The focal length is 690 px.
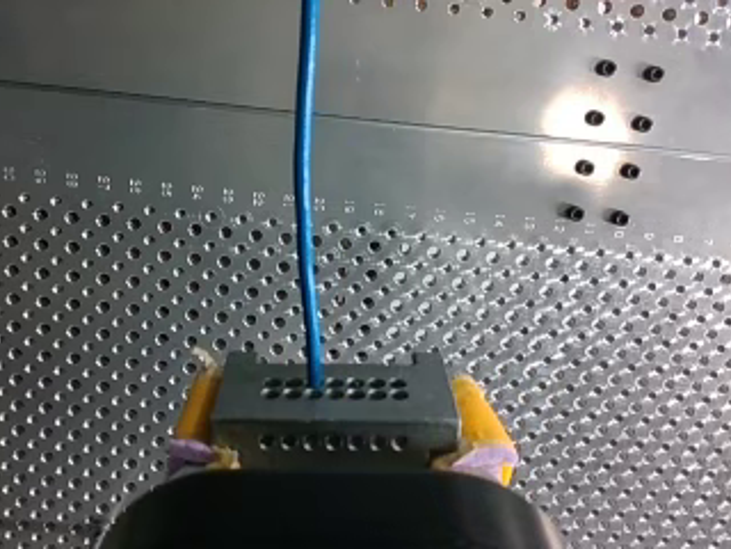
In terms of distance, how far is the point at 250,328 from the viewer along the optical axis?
0.471 meters

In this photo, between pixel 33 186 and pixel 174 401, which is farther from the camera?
pixel 174 401

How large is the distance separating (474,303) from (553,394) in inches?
3.65

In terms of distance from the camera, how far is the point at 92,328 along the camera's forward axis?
0.463 metres

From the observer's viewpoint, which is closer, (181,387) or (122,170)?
(122,170)

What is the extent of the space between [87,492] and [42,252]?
0.185 meters

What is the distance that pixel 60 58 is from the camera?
0.414m

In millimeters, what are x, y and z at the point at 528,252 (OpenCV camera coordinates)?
(109, -14, 468)

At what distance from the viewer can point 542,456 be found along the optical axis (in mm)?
512

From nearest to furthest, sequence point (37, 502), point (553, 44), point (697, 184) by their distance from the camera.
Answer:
point (553, 44) → point (697, 184) → point (37, 502)

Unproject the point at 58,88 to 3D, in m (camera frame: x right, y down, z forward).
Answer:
(-0.191, -0.116, 0.422)

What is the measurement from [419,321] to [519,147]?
13.2 centimetres

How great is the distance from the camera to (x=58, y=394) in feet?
1.564

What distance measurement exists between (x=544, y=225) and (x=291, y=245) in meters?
0.168

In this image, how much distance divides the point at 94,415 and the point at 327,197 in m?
0.229

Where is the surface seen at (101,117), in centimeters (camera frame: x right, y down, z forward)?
(-16.5, -9.8, 42.6)

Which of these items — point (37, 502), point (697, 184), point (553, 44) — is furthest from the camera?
point (37, 502)

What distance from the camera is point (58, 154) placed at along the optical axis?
1.411 feet

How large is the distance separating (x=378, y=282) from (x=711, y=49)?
24.9 centimetres

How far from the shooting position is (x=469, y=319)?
478mm

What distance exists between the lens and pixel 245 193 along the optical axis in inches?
17.50

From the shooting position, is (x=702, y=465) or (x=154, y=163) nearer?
(x=154, y=163)

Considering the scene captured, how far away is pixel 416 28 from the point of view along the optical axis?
424mm
